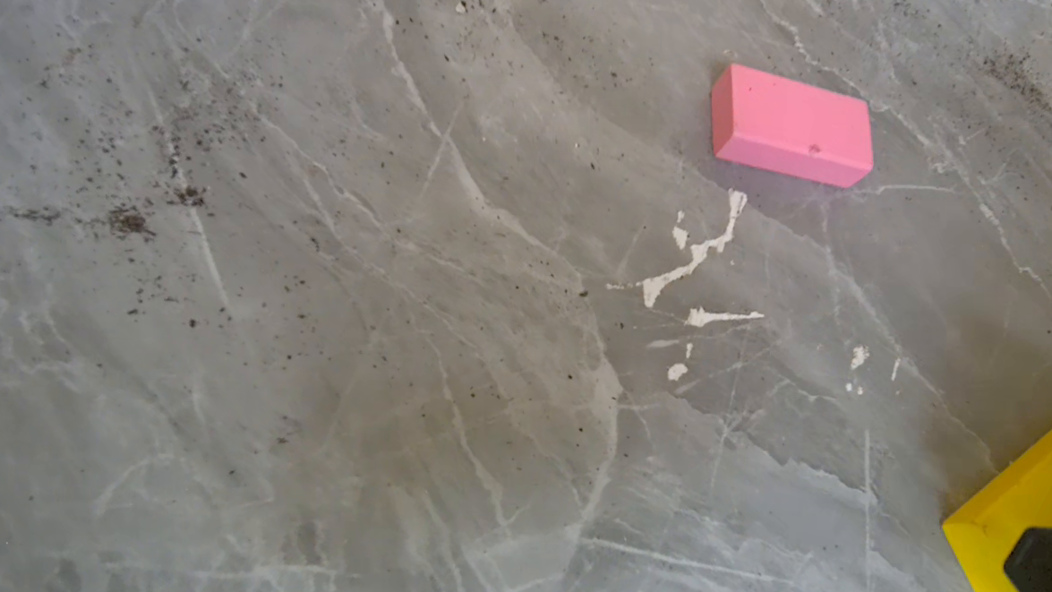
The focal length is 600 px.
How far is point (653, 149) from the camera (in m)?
0.215
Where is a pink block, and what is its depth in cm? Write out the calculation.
Position in the image: (785, 127)
Endpoints: (712, 107), (871, 147)
Size in the image = √((871 − 712)² + (147 − 107)²) = 164 px
Real size ≈ 6.3 cm
Distance = focal length × real size ÷ size in the image = 600 × 6.3 ÷ 164 = 23.0 cm
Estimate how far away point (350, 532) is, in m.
0.156
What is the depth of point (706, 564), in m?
0.184
